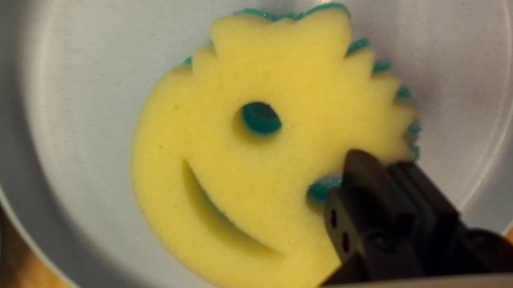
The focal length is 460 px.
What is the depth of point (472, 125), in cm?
21.7
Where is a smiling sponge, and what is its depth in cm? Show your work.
Pixel: (283, 96)
Edge pixels: (173, 254), (367, 45)
Span in the image = sqrt((367 - 173)**2 + (254 - 45)**2) = 285 px
Real span ~ 9.6 cm
Distance from the camera = focal length * real span / span in the image = 460 * 9.6 / 285 = 15.5 cm
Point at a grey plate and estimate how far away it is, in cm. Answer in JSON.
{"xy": [89, 25], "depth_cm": 19.2}
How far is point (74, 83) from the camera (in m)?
0.204
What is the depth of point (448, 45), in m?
0.199
